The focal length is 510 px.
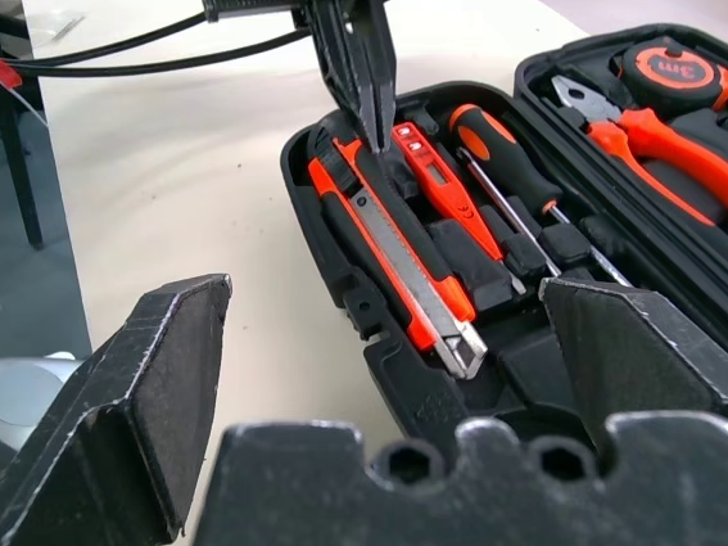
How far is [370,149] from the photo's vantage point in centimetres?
24.6

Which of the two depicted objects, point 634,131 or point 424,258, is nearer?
point 424,258

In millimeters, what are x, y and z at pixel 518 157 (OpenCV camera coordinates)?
(80, -60, 268)

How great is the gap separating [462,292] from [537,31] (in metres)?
0.28

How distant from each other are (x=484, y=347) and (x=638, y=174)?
13.1cm

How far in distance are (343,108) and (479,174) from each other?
0.08 metres

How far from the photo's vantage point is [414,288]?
0.22 metres

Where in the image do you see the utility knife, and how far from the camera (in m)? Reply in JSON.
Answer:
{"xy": [390, 247], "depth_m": 0.229}

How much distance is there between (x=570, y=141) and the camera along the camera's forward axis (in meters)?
0.27

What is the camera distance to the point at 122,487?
6.0 cm

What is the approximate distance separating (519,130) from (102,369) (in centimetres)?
26.6

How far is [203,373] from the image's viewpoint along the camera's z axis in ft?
0.28

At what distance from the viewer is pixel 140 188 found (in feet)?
0.98

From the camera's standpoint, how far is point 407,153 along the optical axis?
0.27 m

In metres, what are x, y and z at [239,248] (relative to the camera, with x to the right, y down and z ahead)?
(-0.065, -0.013, 0.269)

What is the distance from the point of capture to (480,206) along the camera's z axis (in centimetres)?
26.0

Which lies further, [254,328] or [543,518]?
[254,328]

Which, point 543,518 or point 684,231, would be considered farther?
point 684,231
